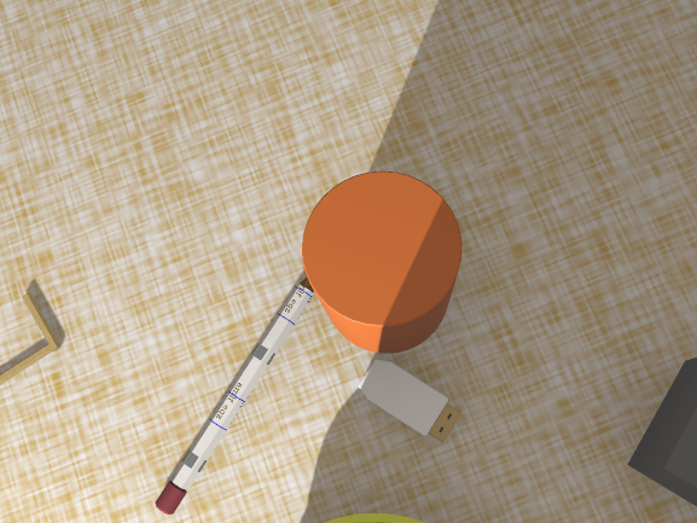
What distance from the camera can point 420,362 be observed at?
329mm

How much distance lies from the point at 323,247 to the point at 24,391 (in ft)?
0.523

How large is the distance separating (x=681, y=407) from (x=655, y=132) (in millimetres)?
119

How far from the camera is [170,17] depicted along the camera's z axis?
0.372m

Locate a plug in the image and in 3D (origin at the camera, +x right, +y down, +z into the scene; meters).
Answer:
[408,400], at (0.024, 0.055, 0.318)

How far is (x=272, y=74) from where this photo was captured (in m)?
0.362

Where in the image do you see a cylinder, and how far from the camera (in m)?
[383,259], 0.260 m

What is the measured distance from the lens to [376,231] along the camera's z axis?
263mm

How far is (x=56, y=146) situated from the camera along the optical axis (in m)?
0.361

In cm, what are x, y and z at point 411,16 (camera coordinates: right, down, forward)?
(2.8, -10.9, 36.3)

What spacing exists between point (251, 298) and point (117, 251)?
0.063m

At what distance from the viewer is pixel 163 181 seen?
13.94 inches

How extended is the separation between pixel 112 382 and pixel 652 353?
0.721 ft

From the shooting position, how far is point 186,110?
1.184 feet

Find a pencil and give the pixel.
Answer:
(234, 397)

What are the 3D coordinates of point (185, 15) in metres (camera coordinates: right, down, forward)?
(-0.074, -0.112, 0.371)

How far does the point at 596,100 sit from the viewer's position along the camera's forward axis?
34.9 centimetres
